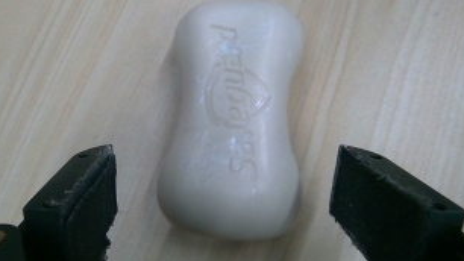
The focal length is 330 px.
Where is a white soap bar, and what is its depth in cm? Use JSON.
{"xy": [229, 179], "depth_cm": 10.7}
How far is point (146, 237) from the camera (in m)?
0.137
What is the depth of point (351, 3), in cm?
15.1
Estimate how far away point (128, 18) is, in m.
0.163
